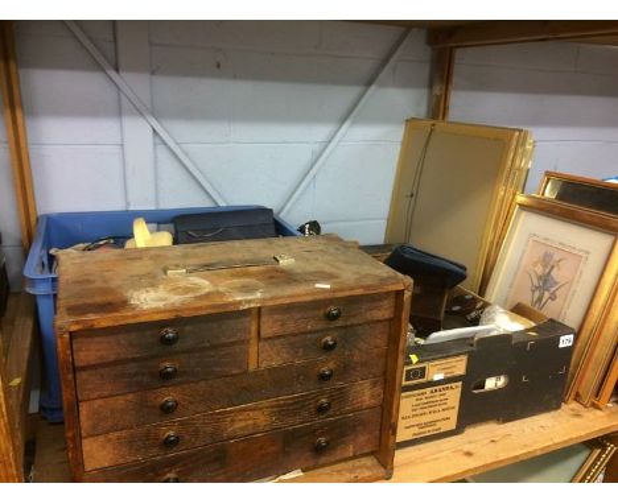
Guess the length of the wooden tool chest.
I make the wooden tool chest about 47 centimetres.
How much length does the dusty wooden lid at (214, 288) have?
Estimated 48 centimetres.
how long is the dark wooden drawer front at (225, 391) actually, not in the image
It measures roughly 42 centimetres.
